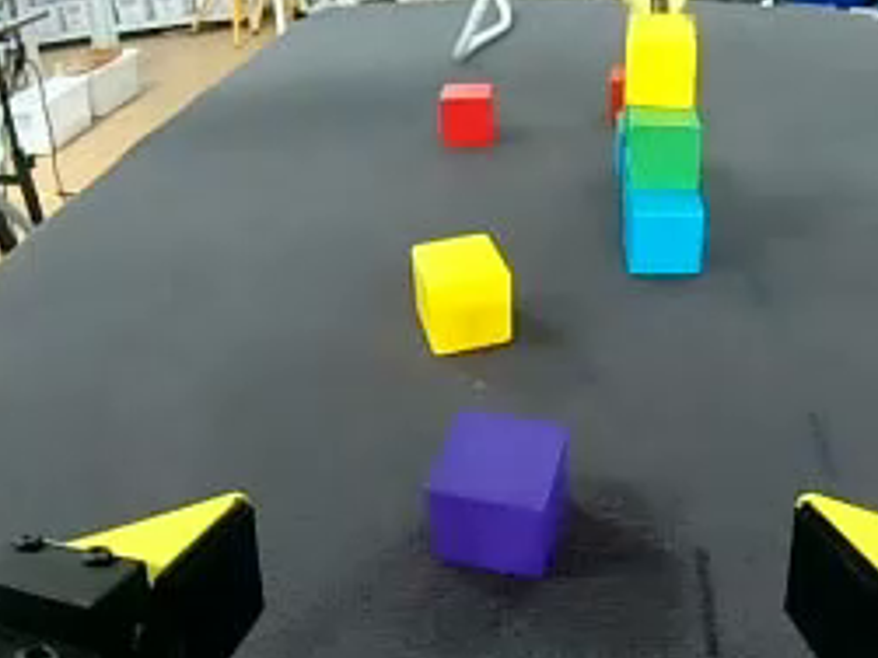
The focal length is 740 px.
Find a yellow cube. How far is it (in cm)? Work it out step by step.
Pixel: (463, 281)
Opposite edges: (461, 239), (461, 351)
Size in pixels = 351 - 239 = 112 px
Real size ≈ 4.0 cm
Distance from the camera = focal length · real size / size in pixels = 740 · 4.0 / 112 = 26.4 cm
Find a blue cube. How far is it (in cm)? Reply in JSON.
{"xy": [662, 222], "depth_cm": 29.9}
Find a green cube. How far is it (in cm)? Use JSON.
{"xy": [655, 134], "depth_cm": 30.1}
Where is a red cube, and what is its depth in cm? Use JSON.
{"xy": [470, 106], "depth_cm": 42.7}
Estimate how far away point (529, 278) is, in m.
0.308
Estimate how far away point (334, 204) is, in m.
0.371
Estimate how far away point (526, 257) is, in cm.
32.4
